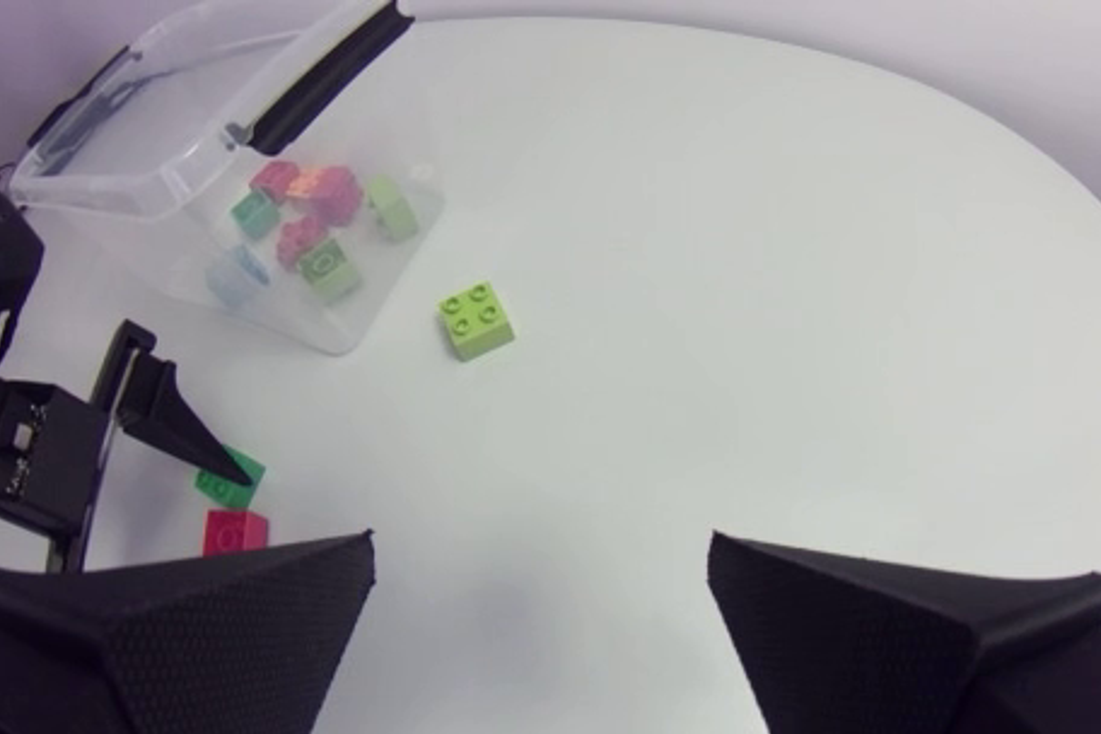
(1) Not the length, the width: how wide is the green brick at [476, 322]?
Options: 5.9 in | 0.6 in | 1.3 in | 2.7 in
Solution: 1.3 in
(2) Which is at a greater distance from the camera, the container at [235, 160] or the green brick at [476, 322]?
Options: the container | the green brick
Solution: the green brick
